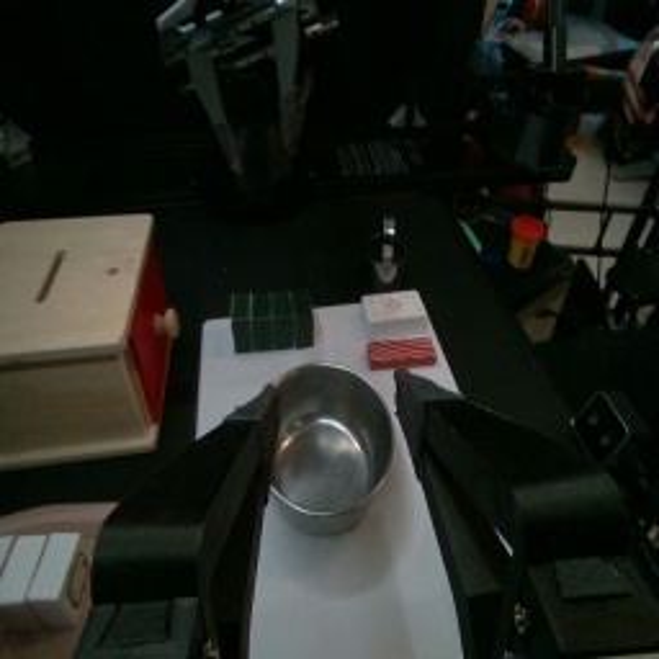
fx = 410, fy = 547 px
### Depth-wise, which is further back, the spot at pixel column 531, row 274 or the spot at pixel column 598, row 343?
The spot at pixel column 531, row 274.

### Let me know the depth of the spot at pixel column 117, row 441.
Roughly 33.5 centimetres.

### I need to know: is the spot at pixel column 523, row 305 nearer the camera than the spot at pixel column 474, row 287 is? True or false?
False.

### For this image, is the camera closer to the spot at pixel column 202, row 402 or not, when compared with the spot at pixel column 353, row 145? True or false?
True.

### What is the distance between the spot at pixel column 353, row 145 and the spot at pixel column 117, row 441, measured point to point?
Roughly 51.7 centimetres.

